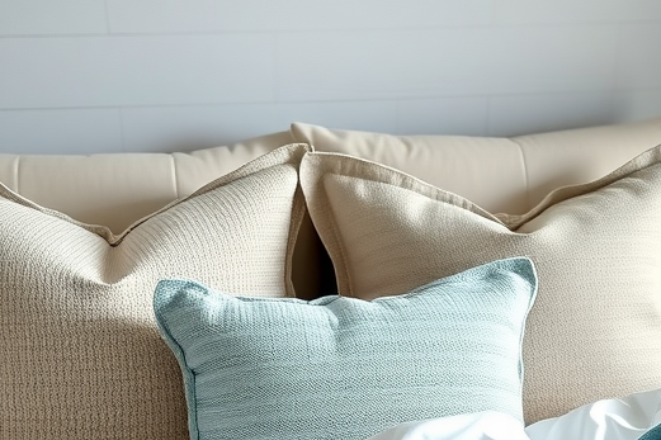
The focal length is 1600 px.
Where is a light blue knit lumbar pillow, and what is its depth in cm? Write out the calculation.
Location: (346, 358)
Endpoints: (185, 375), (520, 340)
Apparent size = sqrt((520 - 185)^2 + (375 - 340)^2) = 337 px
Actual size ≈ 45.0 cm
Depth = focal length * actual size / apparent size = 1600 * 45.0 / 337 = 213.6 cm
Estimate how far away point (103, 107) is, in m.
2.64
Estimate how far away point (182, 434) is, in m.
2.21
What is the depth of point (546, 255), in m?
2.36
